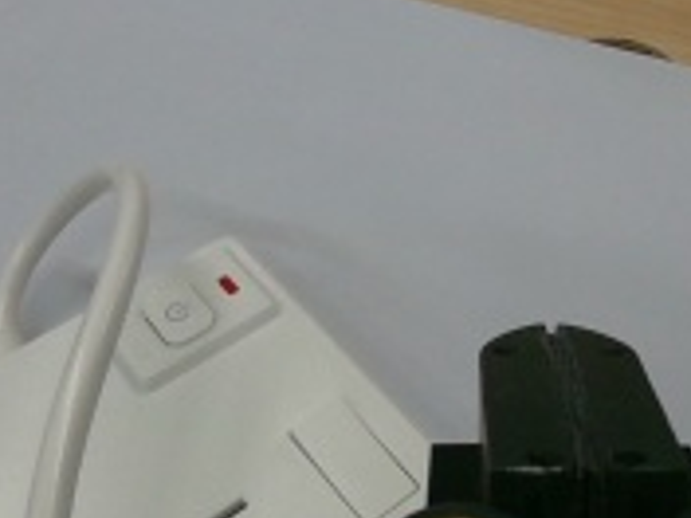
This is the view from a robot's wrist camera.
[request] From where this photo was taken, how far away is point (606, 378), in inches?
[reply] approximately 3.6 inches
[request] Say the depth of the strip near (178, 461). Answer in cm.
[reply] approximately 18.5 centimetres
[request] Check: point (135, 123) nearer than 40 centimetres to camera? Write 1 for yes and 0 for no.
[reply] 1
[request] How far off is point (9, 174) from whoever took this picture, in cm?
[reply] approximately 29.6 centimetres
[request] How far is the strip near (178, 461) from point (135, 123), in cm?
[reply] approximately 15.4 centimetres
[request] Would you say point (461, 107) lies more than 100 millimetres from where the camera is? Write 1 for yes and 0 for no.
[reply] 1
